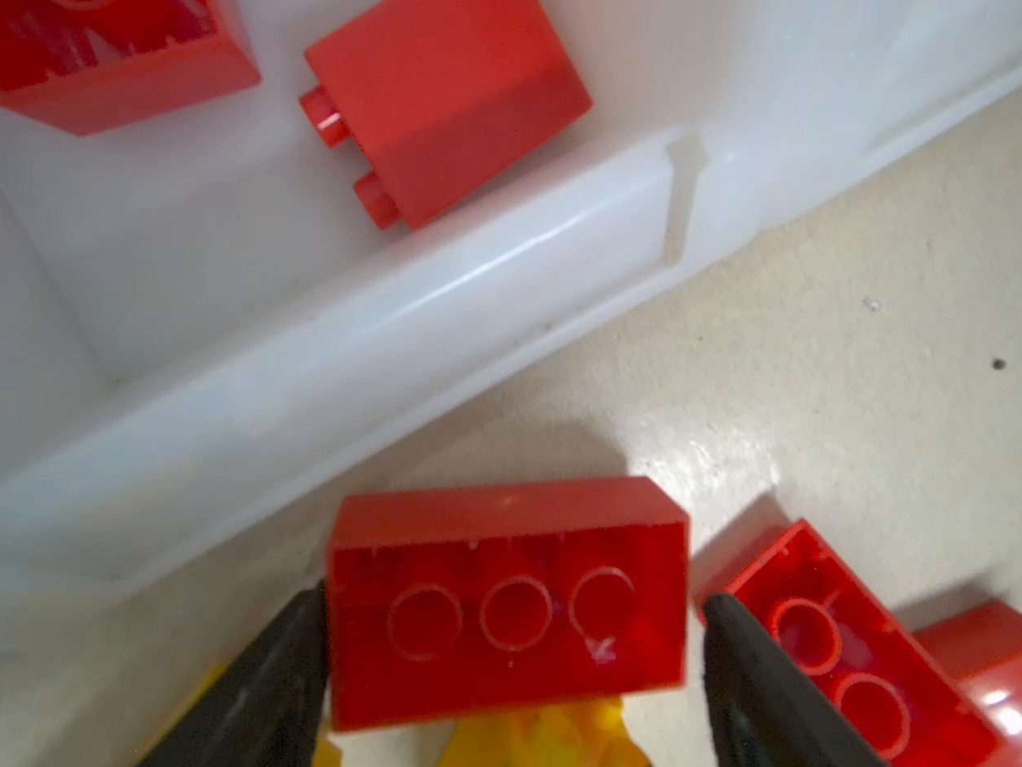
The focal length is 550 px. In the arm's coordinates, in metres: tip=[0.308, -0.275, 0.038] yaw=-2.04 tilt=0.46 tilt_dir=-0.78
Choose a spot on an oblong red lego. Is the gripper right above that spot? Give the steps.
Oblong red lego: pixel (527, 512)
Where the gripper would land: (516, 629)
Offset right in the picture ≈ 0.004 m
Offset up in the picture ≈ 0.017 m
Picture right, in the arm's axes = (cos(yaw), sin(yaw)) = (cos(-2.04), sin(-2.04)) = (-0.452, -0.892)
Picture up, in the arm's axes = (-sin(yaw), cos(yaw)) = (0.892, -0.452)
Move = offset right × picture right + offset up × picture up = 0.004 × (-0.452, -0.892) + 0.017 × (0.892, -0.452) = (0.013, -0.011) m
Target = tip + move = (0.308, -0.275) + (0.013, -0.011) = (0.321, -0.286) m
Length of the move = √(0.013² + (-0.011)²) = 0.017 m
Lined up (within 0.02 m)? 0.017 < 0.02, so yes
